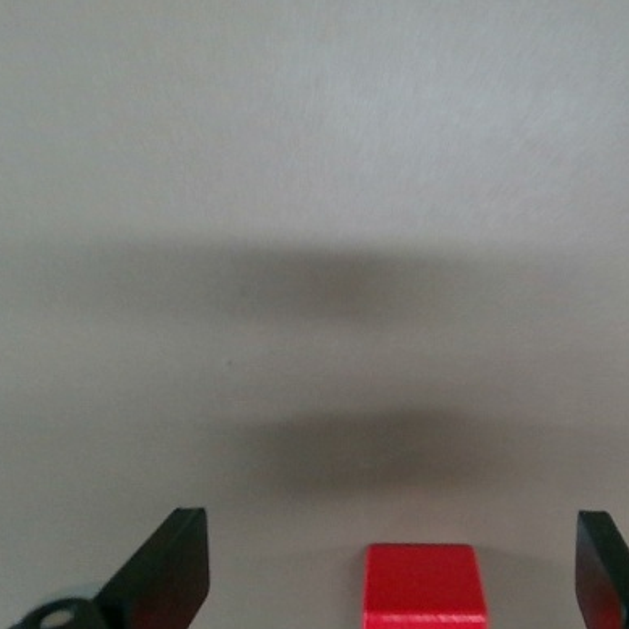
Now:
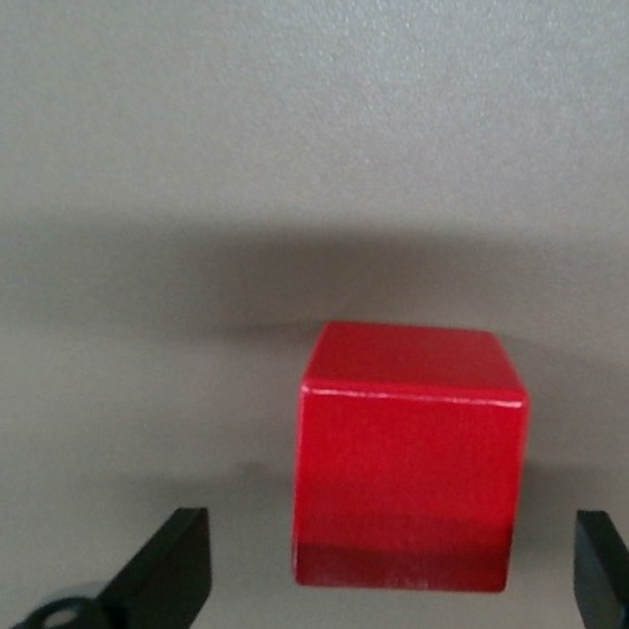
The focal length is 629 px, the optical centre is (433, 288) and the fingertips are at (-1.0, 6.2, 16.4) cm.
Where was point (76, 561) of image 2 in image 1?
out of view
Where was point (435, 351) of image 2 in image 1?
[436, 572]
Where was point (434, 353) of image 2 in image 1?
[435, 574]
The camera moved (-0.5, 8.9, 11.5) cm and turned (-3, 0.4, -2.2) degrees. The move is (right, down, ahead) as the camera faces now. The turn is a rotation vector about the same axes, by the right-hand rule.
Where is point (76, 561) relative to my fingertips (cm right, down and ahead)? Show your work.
In image 1: out of view, so can't triangulate
Depth by eye ≈ 17.6 cm
Right of the camera ≈ -10.1 cm
Down from the camera ≈ 7.8 cm
Offset = (right, down, depth) - fingertips = (-10.1, 7.8, 17.6) - (-1.0, 6.2, 16.4) = (-9.1, 1.6, 1.2) cm
Between the fingers? no
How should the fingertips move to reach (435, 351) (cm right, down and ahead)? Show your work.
In image 1: (436, 572)
Lens distortion: small
Without the rotation = (436, 572) rotated by (3, -0.4, 2.2) degrees = (422, 533)
Shift in y = 533 - 351 = 182 px
Pixels from centre = 533 - 288 = 245 px
Depth = (focal length · move down - pixels from centre · move ahead) / shift = (629 · 8.9 - 245 · 11.5) / 182 = (5598.1 - 2817.5) / 182 = 2780.6 / 182 = 15.3 cm
Right of the camera = (x - centre x) · depth / focal length = (435 - 433) · 15.3 / 629 = 0.0 cm
Down from the camera = (y - centre y) · depth / focal length = (351 - 288) · 15.3 / 629 = 1.5 cm
Offset = (right, down, depth) - fingertips = (0.0, 1.5, 15.3) - (-1.0, 6.2, 16.4) = (1.0, -4.7, -1.1) cm
Between the fingers? no
